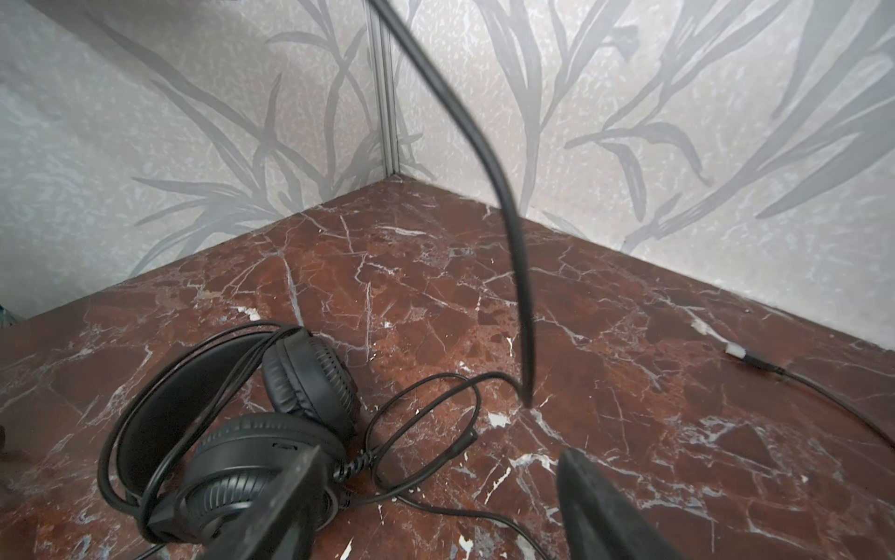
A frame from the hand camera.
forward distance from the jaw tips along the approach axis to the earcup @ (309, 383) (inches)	4.5
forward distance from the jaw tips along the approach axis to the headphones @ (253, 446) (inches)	2.7
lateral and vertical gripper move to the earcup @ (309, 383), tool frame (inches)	left 3.6, down 3.1
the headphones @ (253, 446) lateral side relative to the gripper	left
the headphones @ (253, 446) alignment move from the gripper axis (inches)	left 4.3, down 3.3
